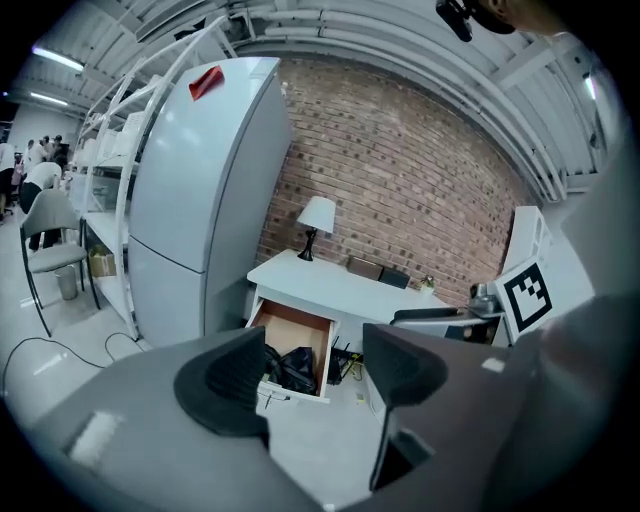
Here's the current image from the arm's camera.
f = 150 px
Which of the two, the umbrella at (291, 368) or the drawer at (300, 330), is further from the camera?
the drawer
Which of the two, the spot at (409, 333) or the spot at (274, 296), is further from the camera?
the spot at (274, 296)
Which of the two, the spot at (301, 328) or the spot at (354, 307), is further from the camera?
the spot at (301, 328)
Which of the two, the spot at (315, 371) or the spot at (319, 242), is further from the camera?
the spot at (319, 242)
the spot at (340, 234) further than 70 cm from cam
yes
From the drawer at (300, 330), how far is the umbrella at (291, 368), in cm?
20.0 cm
